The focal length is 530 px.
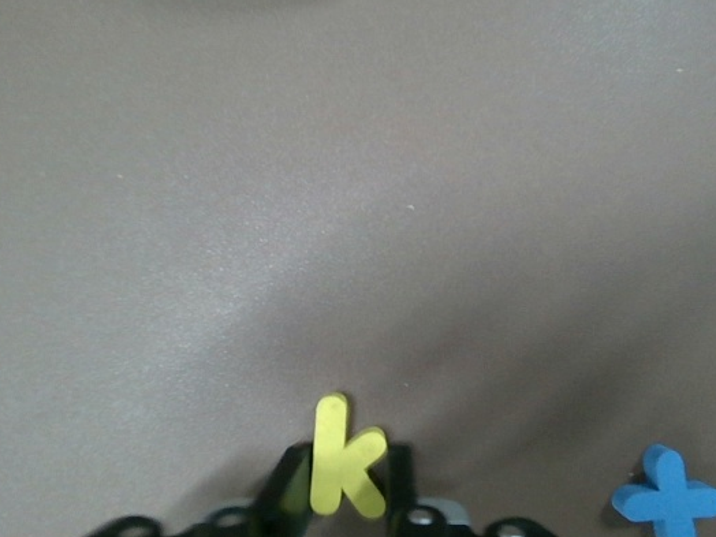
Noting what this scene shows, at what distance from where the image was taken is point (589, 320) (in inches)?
6.31

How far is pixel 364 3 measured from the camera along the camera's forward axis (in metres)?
0.168

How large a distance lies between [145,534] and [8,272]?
0.096 meters

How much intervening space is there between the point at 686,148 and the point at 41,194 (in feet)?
0.661

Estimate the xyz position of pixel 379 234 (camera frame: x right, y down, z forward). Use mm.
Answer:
(7, -10, 162)

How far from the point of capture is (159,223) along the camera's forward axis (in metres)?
0.162

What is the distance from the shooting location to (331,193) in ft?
0.536

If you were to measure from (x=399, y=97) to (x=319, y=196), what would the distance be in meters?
0.040

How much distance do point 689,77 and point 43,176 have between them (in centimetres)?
20.5

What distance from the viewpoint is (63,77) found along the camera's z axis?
16.6cm

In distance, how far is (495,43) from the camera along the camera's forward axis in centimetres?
16.7

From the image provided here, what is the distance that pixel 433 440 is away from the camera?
157mm

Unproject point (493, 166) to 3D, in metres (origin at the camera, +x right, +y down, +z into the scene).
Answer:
(0.042, -0.032, 0.164)

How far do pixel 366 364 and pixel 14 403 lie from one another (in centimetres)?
10.5

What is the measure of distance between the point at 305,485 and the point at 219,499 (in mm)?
27

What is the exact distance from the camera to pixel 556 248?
162mm

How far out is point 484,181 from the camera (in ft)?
0.537

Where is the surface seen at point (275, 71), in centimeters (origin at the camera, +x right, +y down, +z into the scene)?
(-2.6, -6.1, 16.6)
